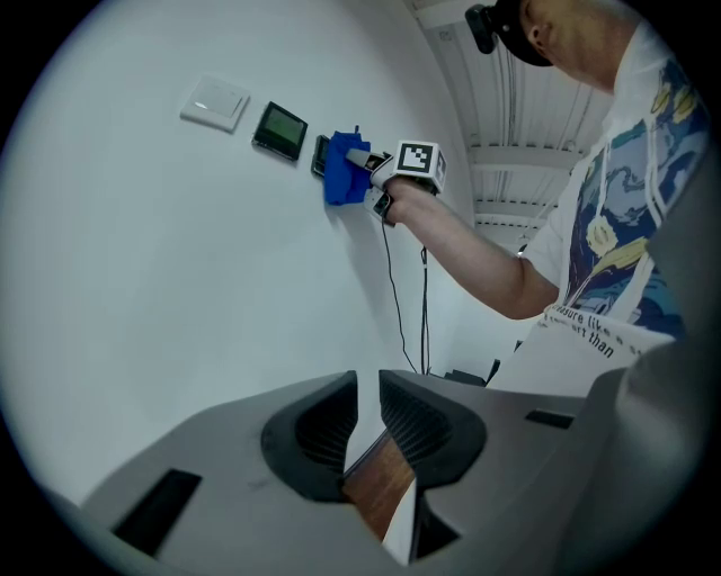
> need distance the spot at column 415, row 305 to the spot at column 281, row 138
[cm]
73.9
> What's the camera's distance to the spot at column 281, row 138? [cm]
22.7
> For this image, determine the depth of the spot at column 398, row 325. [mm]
646
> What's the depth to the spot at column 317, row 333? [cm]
35.4
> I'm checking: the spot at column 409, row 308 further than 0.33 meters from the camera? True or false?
True
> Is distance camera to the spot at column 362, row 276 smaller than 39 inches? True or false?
True
